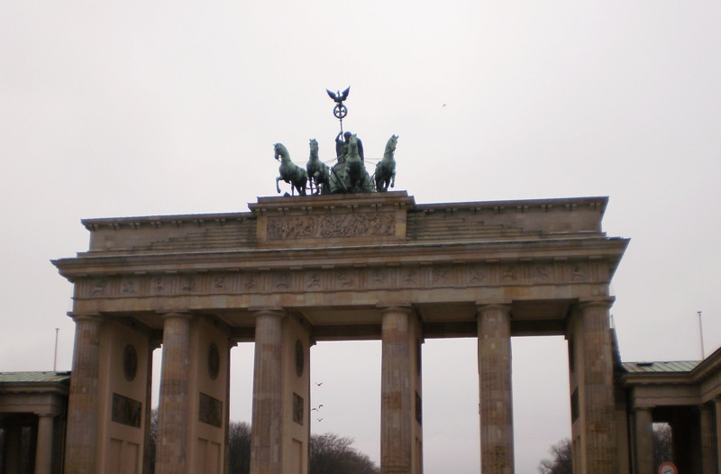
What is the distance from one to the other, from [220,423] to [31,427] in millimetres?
8961

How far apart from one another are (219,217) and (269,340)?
6.01 meters

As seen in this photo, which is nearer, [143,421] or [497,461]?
[497,461]

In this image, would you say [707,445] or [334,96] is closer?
[707,445]

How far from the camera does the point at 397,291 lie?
3944 cm

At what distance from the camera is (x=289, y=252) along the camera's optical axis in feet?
130

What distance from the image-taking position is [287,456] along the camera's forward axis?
4047 centimetres

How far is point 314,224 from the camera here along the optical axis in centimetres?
4088

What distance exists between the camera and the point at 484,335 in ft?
127

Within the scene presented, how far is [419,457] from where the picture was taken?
138ft

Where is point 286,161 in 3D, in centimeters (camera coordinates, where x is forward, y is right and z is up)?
(4228, -334, 339)

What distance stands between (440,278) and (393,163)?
5.96 m

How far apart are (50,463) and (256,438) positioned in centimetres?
949

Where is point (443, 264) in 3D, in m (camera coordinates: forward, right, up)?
(39.31, 3.49, -1.15)

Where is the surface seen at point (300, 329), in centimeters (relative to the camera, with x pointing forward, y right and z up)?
(4431, -283, -436)

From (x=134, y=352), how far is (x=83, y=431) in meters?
5.68

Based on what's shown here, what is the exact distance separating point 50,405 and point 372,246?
52.1 feet

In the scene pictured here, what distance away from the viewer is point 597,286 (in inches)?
1506

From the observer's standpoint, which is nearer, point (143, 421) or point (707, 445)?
point (707, 445)

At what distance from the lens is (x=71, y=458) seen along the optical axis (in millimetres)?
39562

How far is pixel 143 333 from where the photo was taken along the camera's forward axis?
4572 cm
